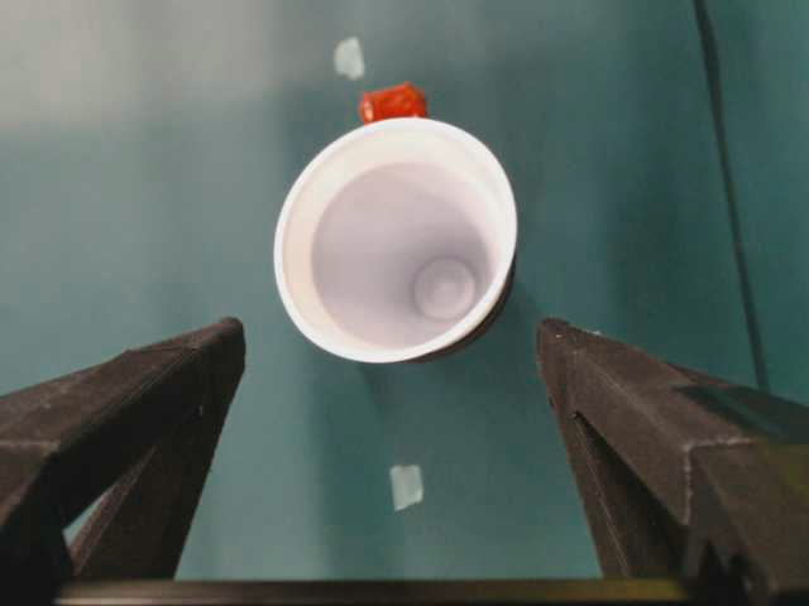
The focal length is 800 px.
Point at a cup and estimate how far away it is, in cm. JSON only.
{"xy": [398, 256], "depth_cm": 30.2}
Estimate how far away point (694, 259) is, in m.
0.324
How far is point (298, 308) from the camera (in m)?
0.244
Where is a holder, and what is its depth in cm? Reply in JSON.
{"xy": [483, 320], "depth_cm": 24.7}
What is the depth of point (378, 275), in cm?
29.6
